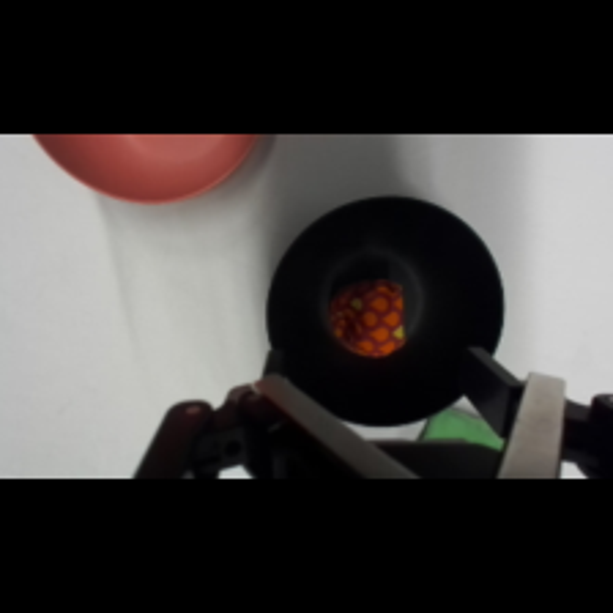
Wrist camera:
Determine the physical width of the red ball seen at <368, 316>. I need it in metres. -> 0.063 metres
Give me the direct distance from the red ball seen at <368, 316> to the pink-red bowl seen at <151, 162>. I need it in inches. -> 8.8 inches
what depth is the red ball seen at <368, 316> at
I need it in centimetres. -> 28.1 centimetres
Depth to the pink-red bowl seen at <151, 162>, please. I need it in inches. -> 11.0 inches
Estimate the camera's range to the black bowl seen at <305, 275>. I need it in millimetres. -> 277 millimetres
